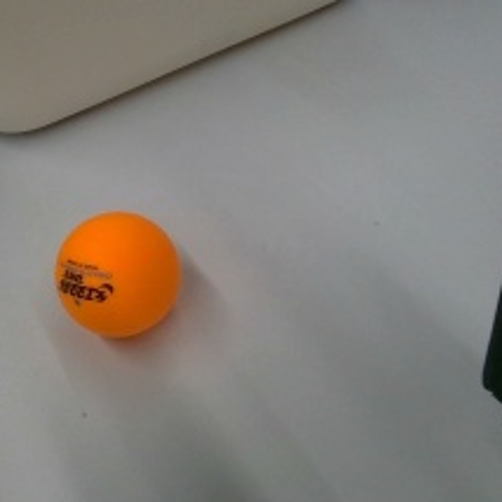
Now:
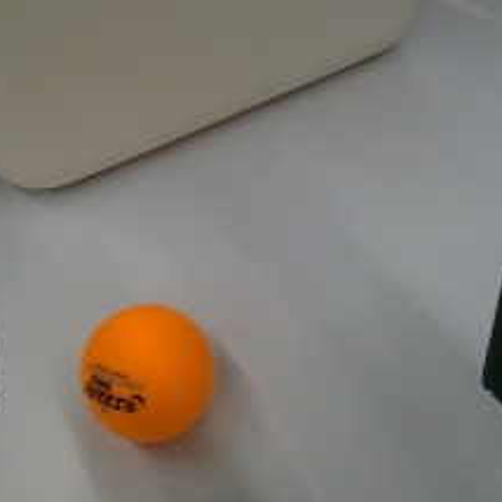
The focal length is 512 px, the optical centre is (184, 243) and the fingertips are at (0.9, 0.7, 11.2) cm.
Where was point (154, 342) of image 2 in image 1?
[122, 240]
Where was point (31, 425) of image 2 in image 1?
[12, 335]
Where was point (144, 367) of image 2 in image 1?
[113, 260]
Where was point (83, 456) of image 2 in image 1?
[61, 358]
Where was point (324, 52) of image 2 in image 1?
out of view
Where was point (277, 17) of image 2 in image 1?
out of view
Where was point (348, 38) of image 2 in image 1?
out of view
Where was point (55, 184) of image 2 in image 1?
[27, 128]
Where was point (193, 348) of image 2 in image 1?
[159, 248]
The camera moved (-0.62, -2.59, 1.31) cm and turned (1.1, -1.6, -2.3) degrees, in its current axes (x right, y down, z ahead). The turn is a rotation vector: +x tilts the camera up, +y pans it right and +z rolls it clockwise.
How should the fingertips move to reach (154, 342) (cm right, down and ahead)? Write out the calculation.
Match in image 1: (122, 240)
Lens distortion: small
Corrected for the turn = (122, 240) rotated by (-1.1, 1.6, 2.3) degrees = (136, 248)
Disparity in y = 248 − 342 = -94 px
Pixels from centre = 248 − 243 = 5 px
Depth = (focal length × move down − pixels from centre × move ahead) ÷ disparity = (512 × (-2.59) − 5 × 1.31) ÷ (-94) = (-1326.08 − 6.55) ÷ (-94) = -1332.63 ÷ (-94) = 14.2 cm
Right of the camera = (x − centre x) × depth ÷ focal length = (154 − 184) × 14.2 ÷ 512 = -0.8 cm
Down from the camera = (y − centre y) × depth ÷ focal length = (342 − 243) × 14.2 ÷ 512 = 2.7 cm
Offset = (right, down, depth) − fingertips = (-0.8, 2.7, 14.2) − (0.9, 0.7, 11.2) = (-1.7, 2.0, 3.0) cm
Between the fingers? no
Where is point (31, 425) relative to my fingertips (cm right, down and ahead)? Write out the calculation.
Match in image 1: (12, 335)
Lens distortion: small
Corrected for the turn = (12, 335) rotated by (-1.1, 1.6, 2.3) degrees = (23, 338)
Disparity in y = 338 − 425 = -87 px
Pixels from centre = 338 − 243 = 95 px
Depth = (focal length × move down − pixels from centre × move ahead) ÷ disparity = (512 × (-2.59) − 95 × 1.31) ÷ (-87) = (-1326.08 − 124.45) ÷ (-87) = -1450.53 ÷ (-87) = 16.7 cm
Right of the camera = (x − centre x) × depth ÷ focal length = (31 − 184) × 16.7 ÷ 512 = -5.0 cm
Down from the camera = (y − centre y) × depth ÷ focal length = (425 − 243) × 16.7 ÷ 512 = 5.9 cm
Offset = (right, down, depth) − fingertips = (-5.0, 5.9, 16.7) − (0.9, 0.7, 11.2) = (-5.9, 5.2, 5.5) cm
Between the fingers? no
